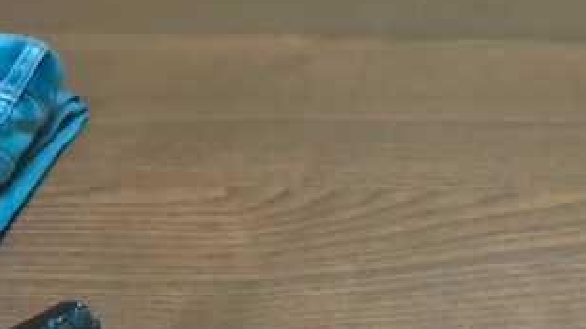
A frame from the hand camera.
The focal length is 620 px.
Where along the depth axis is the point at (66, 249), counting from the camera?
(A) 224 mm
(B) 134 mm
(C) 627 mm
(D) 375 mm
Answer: (D) 375 mm
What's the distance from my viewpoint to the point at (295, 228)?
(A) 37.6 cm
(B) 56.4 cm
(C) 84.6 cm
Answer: (A) 37.6 cm
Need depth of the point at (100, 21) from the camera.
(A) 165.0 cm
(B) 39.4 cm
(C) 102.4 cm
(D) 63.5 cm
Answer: (D) 63.5 cm
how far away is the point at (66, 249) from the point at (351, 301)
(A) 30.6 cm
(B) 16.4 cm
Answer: (B) 16.4 cm
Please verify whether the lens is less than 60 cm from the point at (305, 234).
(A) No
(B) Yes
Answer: (B) Yes
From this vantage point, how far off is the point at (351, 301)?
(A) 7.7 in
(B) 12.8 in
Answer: (B) 12.8 in
